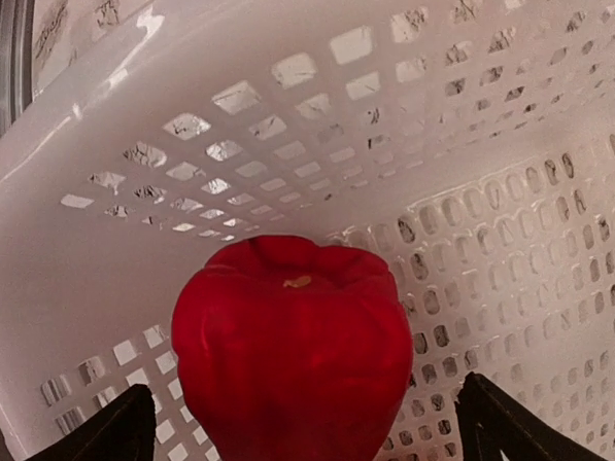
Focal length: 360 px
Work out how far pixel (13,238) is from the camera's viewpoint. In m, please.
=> 0.06m
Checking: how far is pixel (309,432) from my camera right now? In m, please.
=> 0.08m
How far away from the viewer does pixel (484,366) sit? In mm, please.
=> 136mm
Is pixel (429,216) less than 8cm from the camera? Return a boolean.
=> false
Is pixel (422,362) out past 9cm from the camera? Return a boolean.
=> true
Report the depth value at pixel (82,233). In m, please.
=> 0.08m
